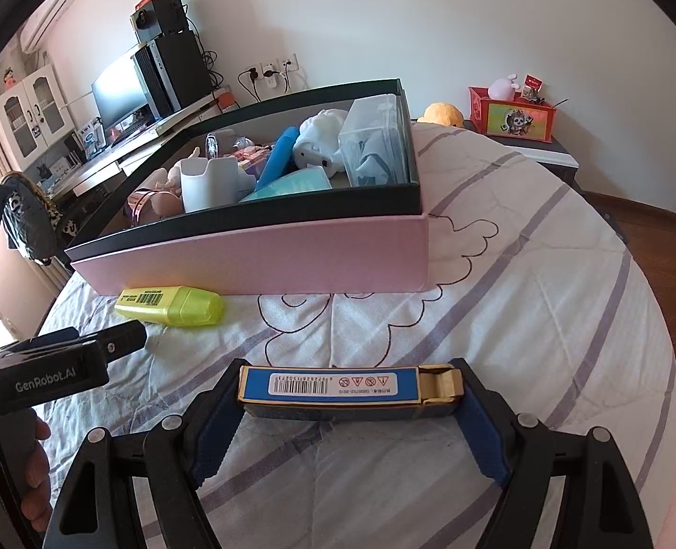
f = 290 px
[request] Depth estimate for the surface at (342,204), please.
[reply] 11.1 centimeters
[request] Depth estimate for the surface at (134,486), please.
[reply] 9.0 centimeters
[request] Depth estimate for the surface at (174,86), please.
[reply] 86.3 centimeters
